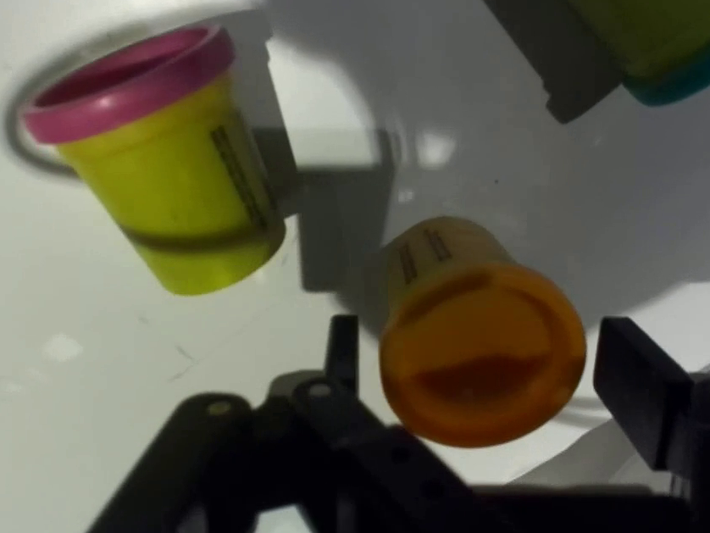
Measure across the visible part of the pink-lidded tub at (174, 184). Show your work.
Actual size ≈ 6.9 cm
Edges: (117, 51), (200, 294)
Apparent size = sqrt((200 - 117)^2 + (294 - 51)^2) = 257 px
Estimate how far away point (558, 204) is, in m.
0.194
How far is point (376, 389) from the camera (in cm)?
21.9
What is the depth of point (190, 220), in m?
0.146
